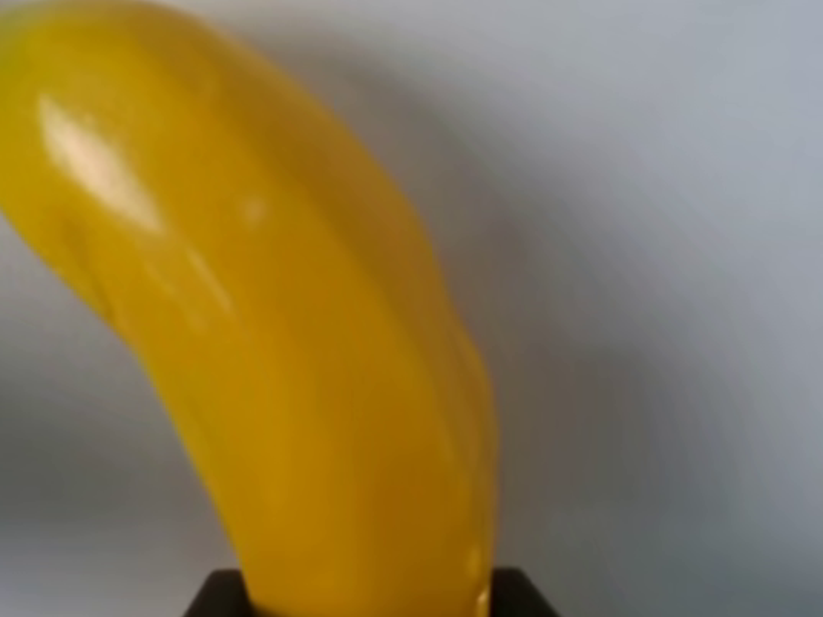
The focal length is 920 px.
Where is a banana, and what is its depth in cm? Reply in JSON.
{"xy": [304, 348], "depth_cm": 8.4}
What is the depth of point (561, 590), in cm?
14.0
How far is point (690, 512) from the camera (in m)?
0.133
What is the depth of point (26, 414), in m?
0.137
